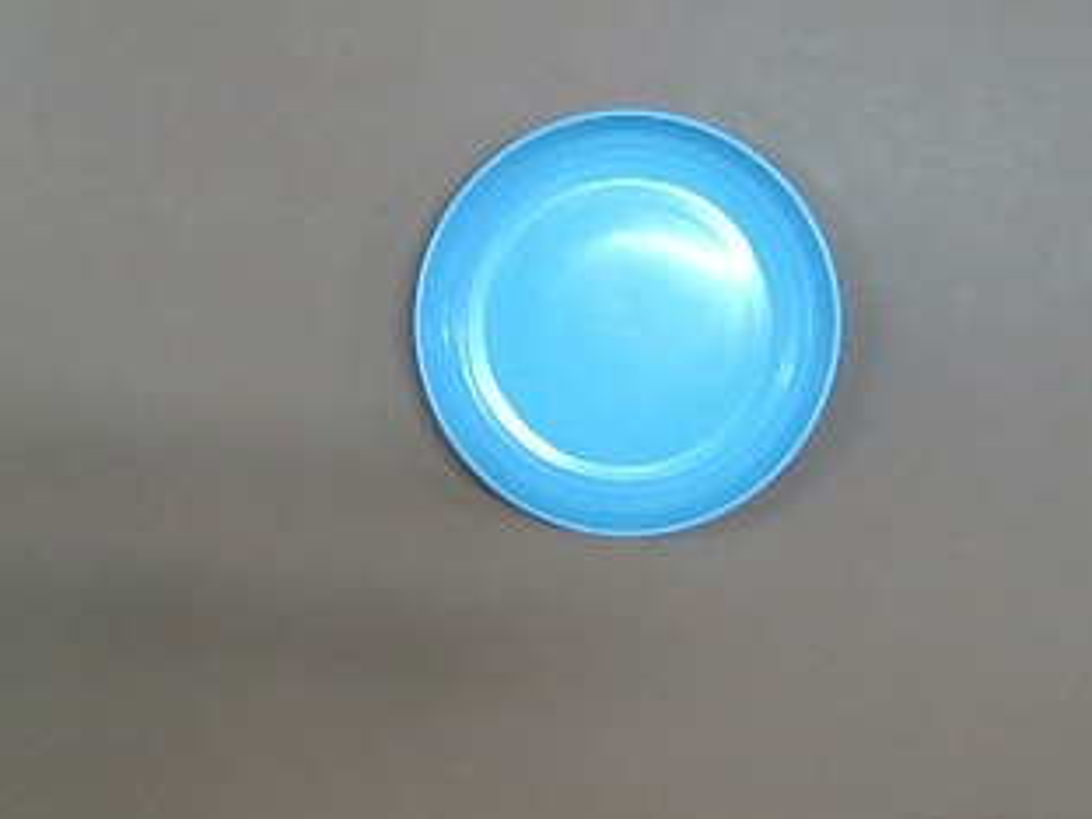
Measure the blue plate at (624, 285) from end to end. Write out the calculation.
Actual size ≈ 19.5 cm
Opposite edges: (628, 113), (628, 533)
Size in the image = 533 - 113 = 420 px
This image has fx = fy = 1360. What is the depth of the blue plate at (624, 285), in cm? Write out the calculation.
Depth = focal length × actual size / size in the image = 1360 × 19.5 / 420 = 63.1 cm
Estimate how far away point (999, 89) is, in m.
0.64
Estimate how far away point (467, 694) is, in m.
0.66
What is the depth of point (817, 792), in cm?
66.6
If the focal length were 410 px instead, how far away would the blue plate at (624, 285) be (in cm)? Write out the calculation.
Depth = focal length × actual size / size in the image = 410 × 19.5 / 420 = 19.0 cm
